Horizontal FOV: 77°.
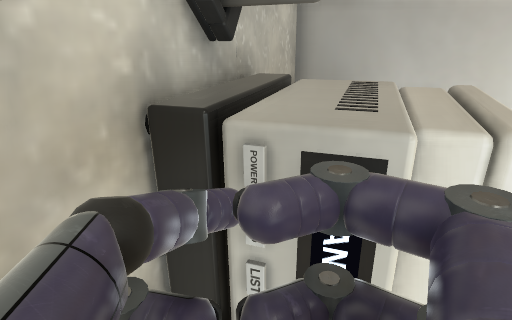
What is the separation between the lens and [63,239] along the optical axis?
66 mm

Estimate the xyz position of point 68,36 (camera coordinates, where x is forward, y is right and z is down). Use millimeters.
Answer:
(156, -92, -60)

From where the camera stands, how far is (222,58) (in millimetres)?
316

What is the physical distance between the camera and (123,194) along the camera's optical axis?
205 mm

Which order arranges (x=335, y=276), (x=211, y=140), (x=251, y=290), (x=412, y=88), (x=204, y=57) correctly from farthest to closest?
(x=412, y=88) → (x=204, y=57) → (x=251, y=290) → (x=211, y=140) → (x=335, y=276)

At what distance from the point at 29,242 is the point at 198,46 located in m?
0.190

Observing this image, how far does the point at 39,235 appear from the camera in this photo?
0.504 feet

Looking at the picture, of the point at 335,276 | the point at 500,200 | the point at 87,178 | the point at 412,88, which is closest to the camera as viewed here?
the point at 500,200

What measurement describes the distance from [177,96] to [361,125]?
0.143 metres

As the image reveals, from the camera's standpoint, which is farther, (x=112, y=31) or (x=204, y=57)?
(x=204, y=57)

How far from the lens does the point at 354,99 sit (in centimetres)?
25.3

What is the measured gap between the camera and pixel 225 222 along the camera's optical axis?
0.446 ft

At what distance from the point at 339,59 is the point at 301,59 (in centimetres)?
6.9

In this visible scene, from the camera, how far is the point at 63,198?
0.537ft

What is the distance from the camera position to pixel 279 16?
0.479 metres

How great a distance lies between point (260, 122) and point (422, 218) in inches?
4.70

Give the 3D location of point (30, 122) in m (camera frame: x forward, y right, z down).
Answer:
(0.143, -0.101, -0.017)

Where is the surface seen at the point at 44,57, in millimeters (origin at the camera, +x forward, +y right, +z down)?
(146, -97, -47)

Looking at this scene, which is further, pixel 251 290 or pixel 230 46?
pixel 230 46

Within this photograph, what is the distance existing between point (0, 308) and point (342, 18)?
601mm

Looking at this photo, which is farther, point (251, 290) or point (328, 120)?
point (251, 290)

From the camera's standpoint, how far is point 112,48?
0.183 meters

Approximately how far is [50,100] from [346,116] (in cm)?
16.2
